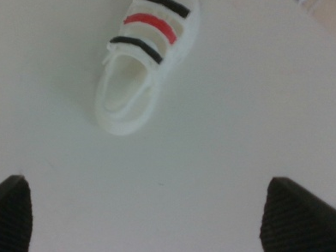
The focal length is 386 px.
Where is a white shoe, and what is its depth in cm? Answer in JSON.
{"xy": [146, 55], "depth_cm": 26.1}
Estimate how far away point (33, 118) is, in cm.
33.3
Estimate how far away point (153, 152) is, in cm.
30.7
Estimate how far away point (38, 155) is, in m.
0.328
